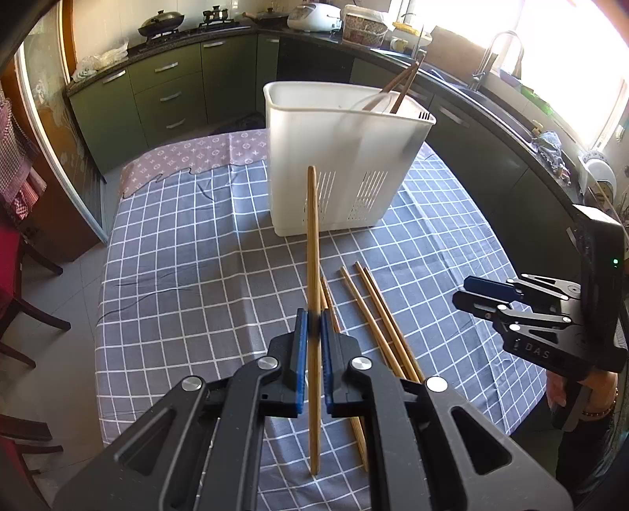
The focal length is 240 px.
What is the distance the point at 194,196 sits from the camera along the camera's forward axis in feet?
0.97

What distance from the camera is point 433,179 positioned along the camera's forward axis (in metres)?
0.39

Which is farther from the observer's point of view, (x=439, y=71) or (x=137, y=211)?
(x=439, y=71)

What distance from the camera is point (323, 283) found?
0.25m

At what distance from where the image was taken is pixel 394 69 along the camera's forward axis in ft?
2.21

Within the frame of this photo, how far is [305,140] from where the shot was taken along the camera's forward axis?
16.5 cm

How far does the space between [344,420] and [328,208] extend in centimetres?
20.9

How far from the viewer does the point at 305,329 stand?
0.337ft

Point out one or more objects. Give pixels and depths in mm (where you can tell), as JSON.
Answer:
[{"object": "sink", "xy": [501, 114]}, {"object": "white slotted utensil holder", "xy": [338, 157], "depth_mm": 187}]

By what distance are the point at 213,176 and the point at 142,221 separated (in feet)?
0.40

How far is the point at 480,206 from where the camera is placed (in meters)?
0.71

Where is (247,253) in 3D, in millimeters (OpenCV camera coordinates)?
(-71, -4, 260)

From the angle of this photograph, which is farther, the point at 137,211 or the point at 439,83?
the point at 439,83

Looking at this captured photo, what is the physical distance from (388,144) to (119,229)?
34.2cm

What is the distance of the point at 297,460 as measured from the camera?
0.16m

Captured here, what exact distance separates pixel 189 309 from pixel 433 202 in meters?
0.37

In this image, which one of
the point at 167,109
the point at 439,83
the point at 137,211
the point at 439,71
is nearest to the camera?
the point at 137,211

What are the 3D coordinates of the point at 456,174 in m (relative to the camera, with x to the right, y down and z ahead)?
(0.525, -0.302, 0.734)
